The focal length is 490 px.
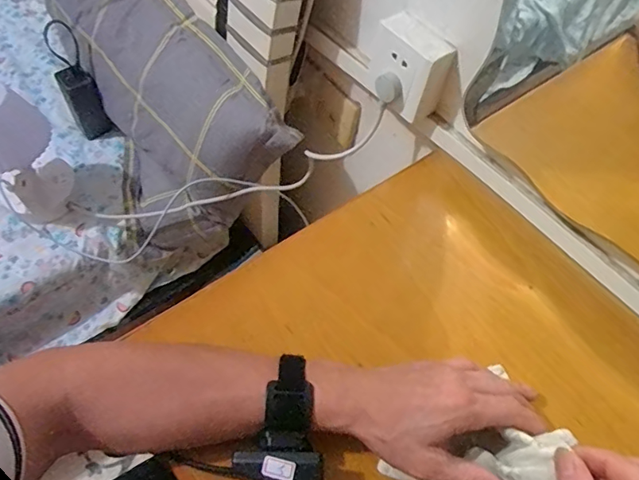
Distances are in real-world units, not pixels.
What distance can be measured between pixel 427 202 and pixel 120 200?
593mm

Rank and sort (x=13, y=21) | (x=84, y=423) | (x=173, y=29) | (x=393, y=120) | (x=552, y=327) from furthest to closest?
1. (x=13, y=21)
2. (x=173, y=29)
3. (x=393, y=120)
4. (x=552, y=327)
5. (x=84, y=423)

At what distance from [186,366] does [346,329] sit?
0.165 metres

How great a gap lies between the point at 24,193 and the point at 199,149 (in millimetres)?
342

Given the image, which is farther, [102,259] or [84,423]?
[102,259]

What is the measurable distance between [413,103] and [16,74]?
0.921m

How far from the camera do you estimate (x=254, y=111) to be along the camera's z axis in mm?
683

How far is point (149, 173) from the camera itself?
2.855ft

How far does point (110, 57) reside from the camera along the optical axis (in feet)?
2.736

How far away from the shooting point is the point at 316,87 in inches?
31.10

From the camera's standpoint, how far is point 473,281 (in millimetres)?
513

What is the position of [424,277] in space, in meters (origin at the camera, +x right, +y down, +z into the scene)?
(0.109, 0.041, 0.510)

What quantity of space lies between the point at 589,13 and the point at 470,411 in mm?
1673

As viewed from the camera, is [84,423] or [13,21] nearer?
[84,423]

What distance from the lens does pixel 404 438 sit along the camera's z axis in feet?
1.163

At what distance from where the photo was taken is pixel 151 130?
81.2cm

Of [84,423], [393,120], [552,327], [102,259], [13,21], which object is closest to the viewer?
[84,423]

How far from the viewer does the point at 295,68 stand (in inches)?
30.56

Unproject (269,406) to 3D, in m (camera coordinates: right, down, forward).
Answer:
(-0.038, 0.129, 0.365)

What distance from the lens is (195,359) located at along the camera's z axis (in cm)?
37.3

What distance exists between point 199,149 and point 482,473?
1.889 feet

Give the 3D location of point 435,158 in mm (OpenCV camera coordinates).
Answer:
(139, -97, 601)
